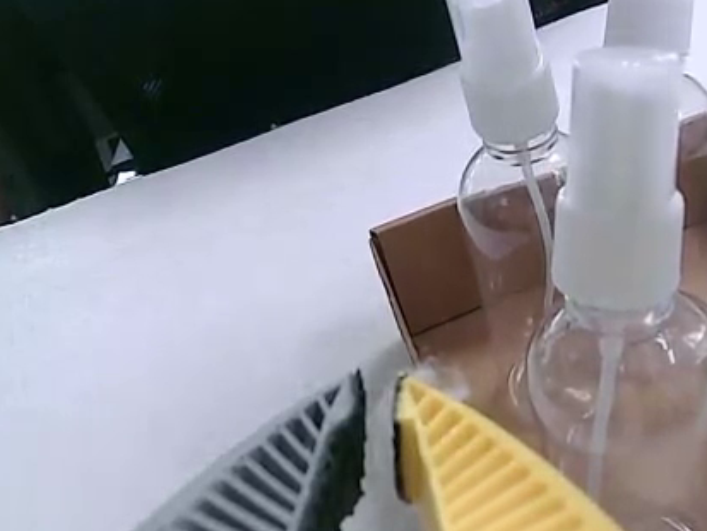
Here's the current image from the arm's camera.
The spot at (x=211, y=57) is how far from the camera? A rough figure will do.
490 mm
Estimate the distance from the camera to the spot at (x=137, y=194). A rough figure will do.
374 mm
Estimate the distance from the camera to the spot at (x=221, y=369). A rough figure will do.
286 mm
Work out how far the spot at (x=238, y=47) is from the camera's viewpoint. A rough figure will do.
491 mm
The spot at (x=444, y=143) — depth? A rough figure will do.
346 mm
